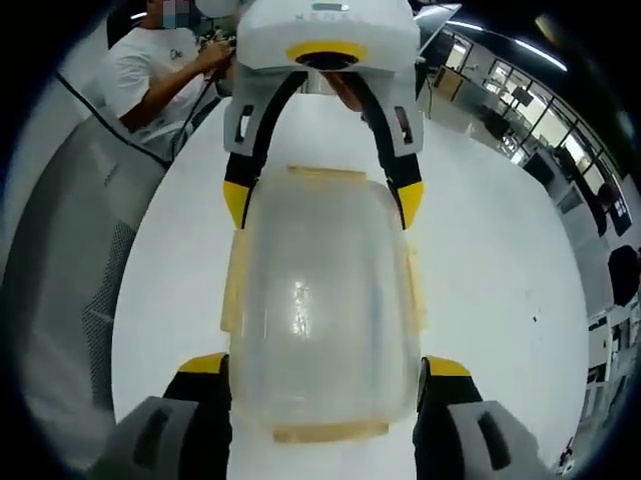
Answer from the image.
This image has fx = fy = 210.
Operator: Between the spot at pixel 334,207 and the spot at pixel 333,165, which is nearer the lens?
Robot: The spot at pixel 334,207.
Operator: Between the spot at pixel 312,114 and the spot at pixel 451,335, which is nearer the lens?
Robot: The spot at pixel 451,335.
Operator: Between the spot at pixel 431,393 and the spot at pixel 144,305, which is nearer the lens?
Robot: The spot at pixel 431,393.
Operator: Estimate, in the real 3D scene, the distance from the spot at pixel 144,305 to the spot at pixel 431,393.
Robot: 247 millimetres.
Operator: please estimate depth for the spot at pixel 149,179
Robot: 222 millimetres.
